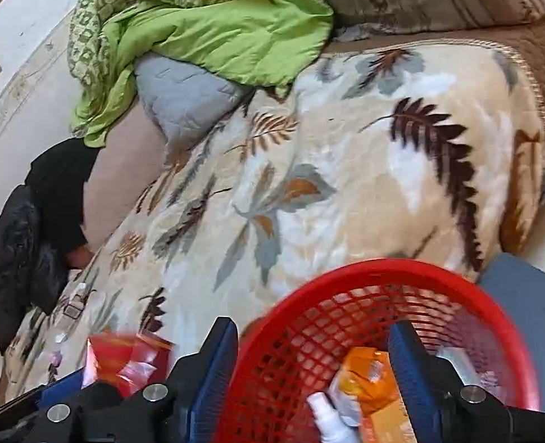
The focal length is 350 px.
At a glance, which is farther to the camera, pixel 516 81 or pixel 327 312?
pixel 516 81

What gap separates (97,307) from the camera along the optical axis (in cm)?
55.9

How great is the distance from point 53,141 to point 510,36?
1.256m

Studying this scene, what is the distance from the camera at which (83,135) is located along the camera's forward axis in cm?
88.2

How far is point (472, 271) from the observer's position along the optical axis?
0.300 meters

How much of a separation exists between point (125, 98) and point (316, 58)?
0.537 m

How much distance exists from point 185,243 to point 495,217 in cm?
37.9

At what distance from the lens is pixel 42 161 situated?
96.0 cm

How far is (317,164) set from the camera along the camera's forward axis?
35.4cm

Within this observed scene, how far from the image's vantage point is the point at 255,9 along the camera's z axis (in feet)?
2.207

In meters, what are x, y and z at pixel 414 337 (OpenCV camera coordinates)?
(0.046, 0.037, 0.100)

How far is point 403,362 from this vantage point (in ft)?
0.311

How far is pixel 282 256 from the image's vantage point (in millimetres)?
304

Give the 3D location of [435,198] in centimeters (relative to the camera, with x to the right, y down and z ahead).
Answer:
(13.8, -2.0, 27.0)

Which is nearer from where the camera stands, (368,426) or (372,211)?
(368,426)

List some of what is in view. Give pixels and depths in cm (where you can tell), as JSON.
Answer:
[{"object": "grey cushion", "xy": [182, 100], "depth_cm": 71.5}, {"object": "orange packet", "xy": [368, 376], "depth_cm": 23.8}, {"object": "red mesh basket", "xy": [375, 269]}, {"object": "white spray bottle", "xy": [340, 439], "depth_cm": 24.9}, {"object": "black jacket", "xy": [37, 231], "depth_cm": 81.8}, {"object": "green quilt", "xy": [217, 27], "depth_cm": 66.7}]

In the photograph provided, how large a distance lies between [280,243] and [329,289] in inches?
3.41

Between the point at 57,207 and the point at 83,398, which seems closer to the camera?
the point at 83,398
